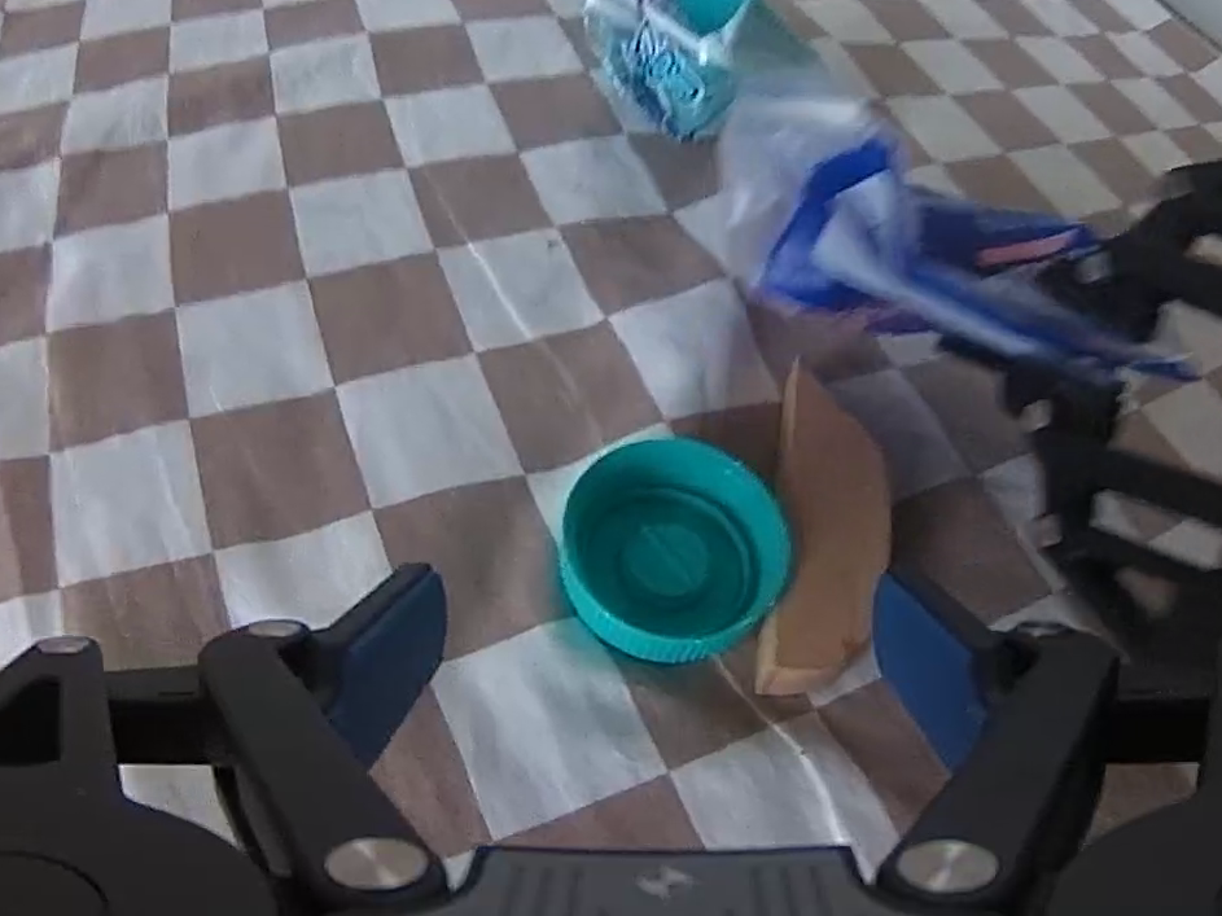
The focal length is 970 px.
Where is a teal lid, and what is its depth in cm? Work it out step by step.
Pixel: (674, 538)
Edges: (561, 550), (791, 550)
Size in the image = 791 - 561 = 230 px
Real size ~ 4.9 cm
Distance = focal length * real size / size in the image = 970 * 4.9 / 230 = 20.7 cm
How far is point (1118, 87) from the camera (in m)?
0.423
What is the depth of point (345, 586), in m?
0.195
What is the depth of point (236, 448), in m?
0.212
